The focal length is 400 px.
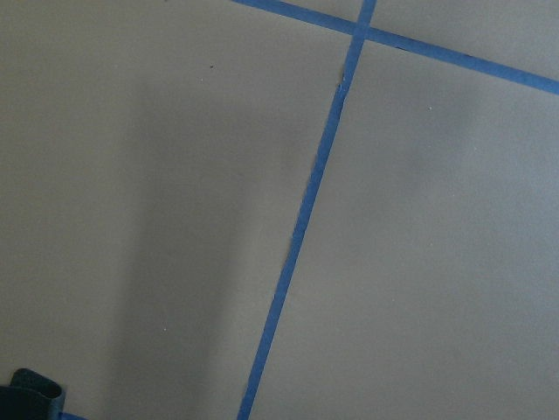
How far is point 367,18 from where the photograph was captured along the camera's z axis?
328 millimetres

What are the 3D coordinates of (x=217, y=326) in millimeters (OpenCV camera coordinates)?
(-56, 105, 358)

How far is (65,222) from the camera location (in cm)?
35.5

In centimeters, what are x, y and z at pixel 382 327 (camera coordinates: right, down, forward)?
(8.8, 10.4, 35.2)

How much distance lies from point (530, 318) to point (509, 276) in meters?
0.042

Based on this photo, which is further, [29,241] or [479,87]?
[29,241]

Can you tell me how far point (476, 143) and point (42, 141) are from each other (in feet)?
1.209

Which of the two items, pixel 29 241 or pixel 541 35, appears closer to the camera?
pixel 541 35

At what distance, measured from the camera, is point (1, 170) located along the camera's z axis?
1.159 feet

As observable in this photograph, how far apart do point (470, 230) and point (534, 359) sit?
0.128 m

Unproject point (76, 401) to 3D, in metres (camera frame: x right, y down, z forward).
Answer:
(-0.188, 0.177, 0.370)

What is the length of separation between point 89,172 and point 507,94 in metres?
0.357

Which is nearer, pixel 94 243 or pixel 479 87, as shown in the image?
pixel 479 87

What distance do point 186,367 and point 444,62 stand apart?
34.2 centimetres

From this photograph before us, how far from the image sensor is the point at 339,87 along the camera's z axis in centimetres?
33.4

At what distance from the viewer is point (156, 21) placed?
33.6 cm

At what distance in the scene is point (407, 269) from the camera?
34.6 cm

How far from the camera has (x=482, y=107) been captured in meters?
0.331

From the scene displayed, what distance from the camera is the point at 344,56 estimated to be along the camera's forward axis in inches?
13.06

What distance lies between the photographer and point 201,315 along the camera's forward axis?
35.8 cm

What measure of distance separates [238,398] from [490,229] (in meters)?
0.265
